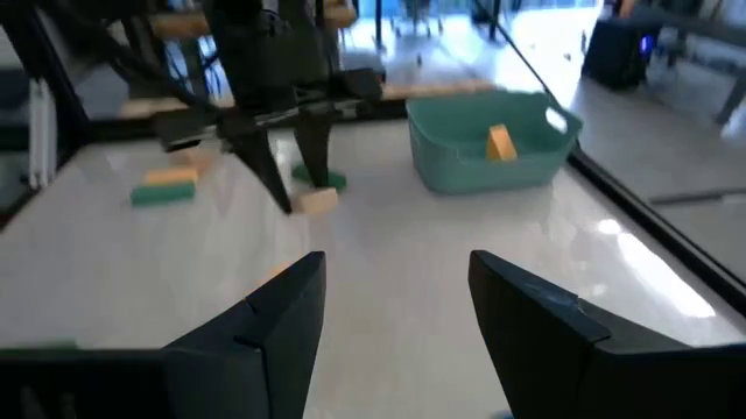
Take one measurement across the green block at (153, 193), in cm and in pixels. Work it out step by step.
Physical size ≈ 7.5 cm
Edges: (130, 196), (195, 190)
Size in the image = sqrt((195 - 130)^2 + (196 - 190)^2) = 65 px
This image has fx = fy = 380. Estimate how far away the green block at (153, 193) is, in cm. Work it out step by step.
Distance = focal length * physical size / size in the image = 380 * 7.5 / 65 = 43.8 cm
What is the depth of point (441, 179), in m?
0.46
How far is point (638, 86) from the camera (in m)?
3.07
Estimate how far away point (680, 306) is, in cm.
33.1
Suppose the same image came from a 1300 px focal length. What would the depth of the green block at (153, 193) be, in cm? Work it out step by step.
Distance = focal length * physical size / size in the image = 1300 * 7.5 / 65 = 150.0 cm
